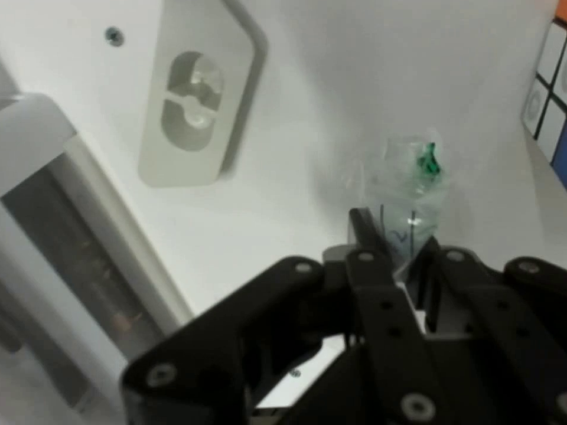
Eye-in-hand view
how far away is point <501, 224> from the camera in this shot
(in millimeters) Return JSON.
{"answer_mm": 195}
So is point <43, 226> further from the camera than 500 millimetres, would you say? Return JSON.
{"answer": false}
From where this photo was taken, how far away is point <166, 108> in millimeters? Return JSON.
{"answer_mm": 180}
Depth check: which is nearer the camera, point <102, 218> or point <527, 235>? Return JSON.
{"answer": "point <527, 235>"}
